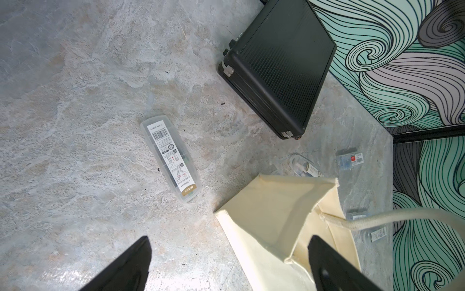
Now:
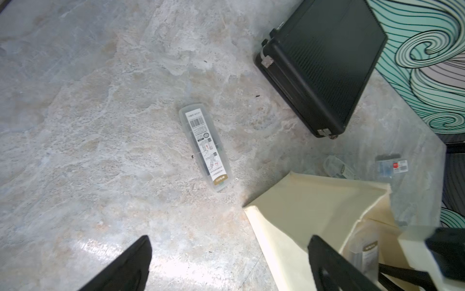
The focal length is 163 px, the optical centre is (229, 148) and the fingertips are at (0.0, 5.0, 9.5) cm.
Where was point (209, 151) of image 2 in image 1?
[175, 162]
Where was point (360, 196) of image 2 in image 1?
[313, 191]
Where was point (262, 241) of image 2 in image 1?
[235, 245]
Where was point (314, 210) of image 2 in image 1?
[277, 210]
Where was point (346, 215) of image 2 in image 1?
[301, 209]
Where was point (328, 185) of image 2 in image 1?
[290, 184]
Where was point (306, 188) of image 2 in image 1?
[271, 190]
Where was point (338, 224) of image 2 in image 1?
[295, 218]
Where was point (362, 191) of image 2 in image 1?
[316, 186]
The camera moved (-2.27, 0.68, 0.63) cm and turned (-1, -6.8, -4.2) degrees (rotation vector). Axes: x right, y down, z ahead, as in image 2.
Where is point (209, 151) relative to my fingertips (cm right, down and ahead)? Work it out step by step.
Same point in image 1: (175, 162)
Lens distortion: small
Corrected for the turn = (175, 162) rotated by (1, 6.8, 4.2) degrees = (195, 156)
Parallax in x = 195 - 209 = -14 px
Pixels from centre = 195 - 229 = -34 px
Depth = (focal length * move right - pixels from centre * move ahead) / parallax = (163 * (-2.27) - (-34) * 0.63) / (-14) = (-370.01 - (-21.42)) / (-14) = -348.59 / (-14) = 24.9 cm
Right of the camera: about -3.1 cm
Down from the camera: about 0.3 cm
Offset = (right, down, depth) - fingertips = (-3.1, 0.3, 24.9) - (0.0, 5.0, 9.5) = (-3.1, -4.7, 15.4) cm
Is that point where the fingertips would close? no
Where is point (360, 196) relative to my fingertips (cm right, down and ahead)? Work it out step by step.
Same point in image 1: (313, 191)
Lens distortion: small
Corrected for the turn = (313, 191) rotated by (1, 6.8, 4.2) degrees = (335, 198)
Parallax in x = 335 - 360 = -25 px
Pixels from centre = 335 - 229 = 106 px
Depth = (focal length * move right - pixels from centre * move ahead) / parallax = (163 * (-2.27) - 106 * 0.63) / (-25) = (-370.01 - 66.78) / (-25) = -436.79 / (-25) = 17.5 cm
Right of the camera: about 14.1 cm
Down from the camera: about 4.8 cm
Offset = (right, down, depth) - fingertips = (14.1, 4.8, 17.5) - (0.0, 5.0, 9.5) = (14.1, -0.2, 8.0) cm
Is that point where the fingertips would close? no
